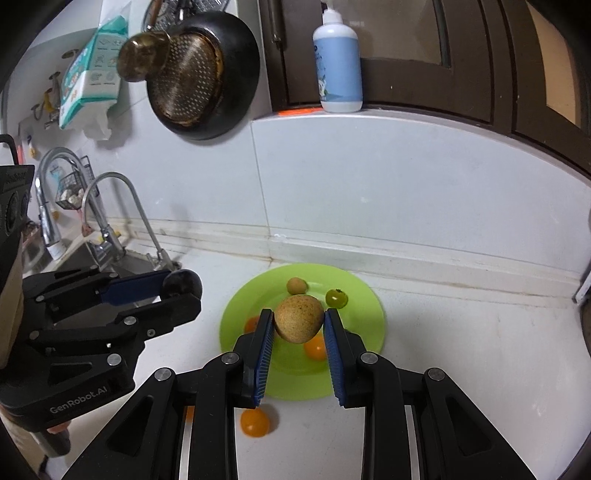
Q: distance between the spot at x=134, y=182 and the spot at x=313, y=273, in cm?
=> 49.4cm
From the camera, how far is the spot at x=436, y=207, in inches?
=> 10.8in
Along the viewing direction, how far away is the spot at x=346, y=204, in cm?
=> 32.2cm
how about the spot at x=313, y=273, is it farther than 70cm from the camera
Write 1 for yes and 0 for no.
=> 0
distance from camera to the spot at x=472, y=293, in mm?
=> 299mm
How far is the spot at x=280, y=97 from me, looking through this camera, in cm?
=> 30.5cm
